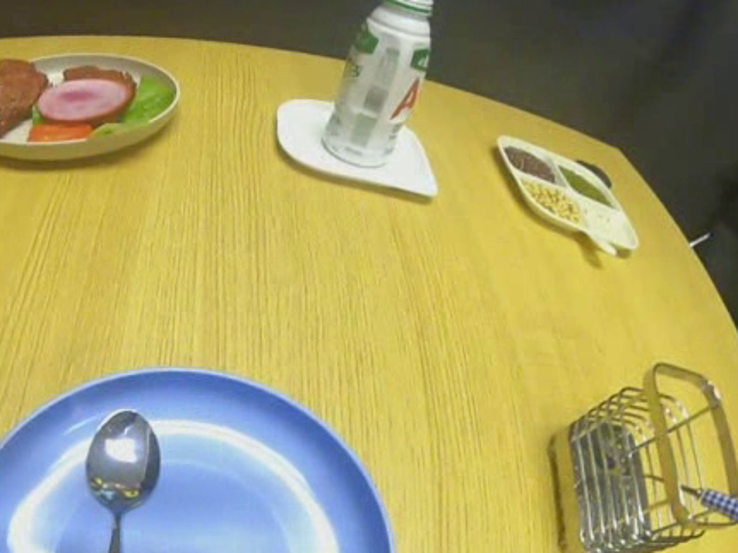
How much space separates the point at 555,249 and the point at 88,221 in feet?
1.341

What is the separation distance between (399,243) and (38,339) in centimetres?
27.6

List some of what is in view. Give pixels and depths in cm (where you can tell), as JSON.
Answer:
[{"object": "small divided dish", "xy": [565, 194], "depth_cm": 58.5}, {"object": "wire cutlery holder", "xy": [637, 468]}, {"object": "bottle", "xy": [380, 74], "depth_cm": 43.4}, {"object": "blue plate", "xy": [278, 511], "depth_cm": 24.7}]

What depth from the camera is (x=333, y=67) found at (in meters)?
0.670

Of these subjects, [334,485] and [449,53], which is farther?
[449,53]

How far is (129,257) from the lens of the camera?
1.128 feet

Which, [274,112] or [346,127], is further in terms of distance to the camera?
[274,112]

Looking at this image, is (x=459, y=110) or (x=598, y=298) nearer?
(x=598, y=298)

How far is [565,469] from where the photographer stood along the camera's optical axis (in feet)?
1.098

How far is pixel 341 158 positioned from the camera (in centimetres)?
49.9

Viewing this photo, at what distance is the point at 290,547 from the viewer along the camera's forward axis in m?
0.236

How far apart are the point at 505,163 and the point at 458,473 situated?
40.3 centimetres

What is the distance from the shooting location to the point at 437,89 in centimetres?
72.2

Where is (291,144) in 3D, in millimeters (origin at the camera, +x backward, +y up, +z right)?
(-492, 136, -59)

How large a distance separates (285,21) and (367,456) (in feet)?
1.965

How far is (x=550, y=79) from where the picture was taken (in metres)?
0.737

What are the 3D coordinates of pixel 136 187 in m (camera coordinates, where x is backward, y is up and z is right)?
(-0.398, 0.084, -0.167)

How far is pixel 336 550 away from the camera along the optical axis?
23.9cm
